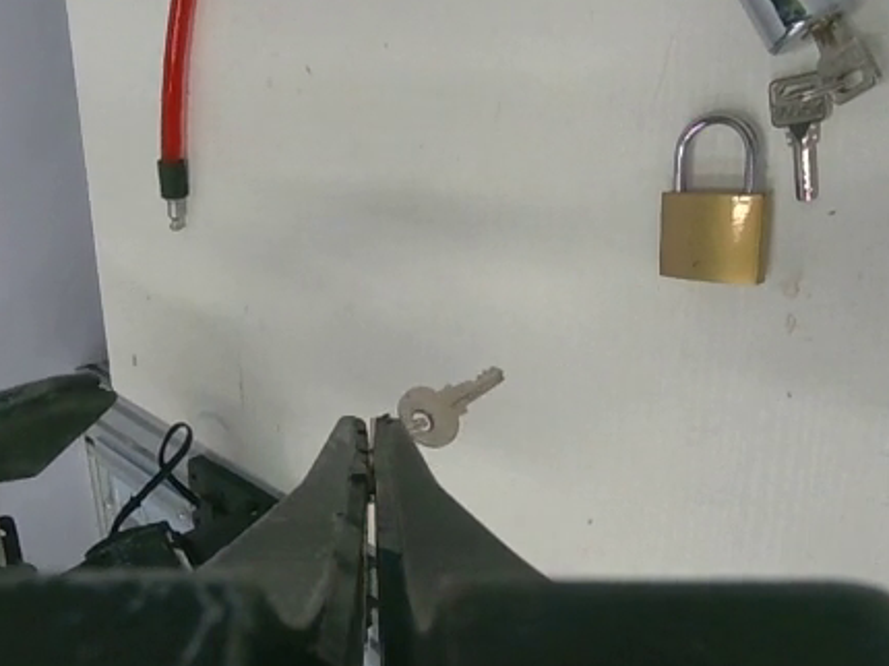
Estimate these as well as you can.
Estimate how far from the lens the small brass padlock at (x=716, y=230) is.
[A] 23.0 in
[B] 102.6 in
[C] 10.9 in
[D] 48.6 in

[C] 10.9 in

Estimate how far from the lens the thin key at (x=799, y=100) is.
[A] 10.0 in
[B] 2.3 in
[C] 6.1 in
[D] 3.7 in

[A] 10.0 in

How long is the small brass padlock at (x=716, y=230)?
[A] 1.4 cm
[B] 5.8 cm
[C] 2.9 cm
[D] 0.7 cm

[B] 5.8 cm

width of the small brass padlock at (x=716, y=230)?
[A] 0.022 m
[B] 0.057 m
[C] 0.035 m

[C] 0.035 m

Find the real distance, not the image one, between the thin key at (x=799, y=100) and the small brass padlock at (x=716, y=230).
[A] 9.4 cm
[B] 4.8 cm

[B] 4.8 cm

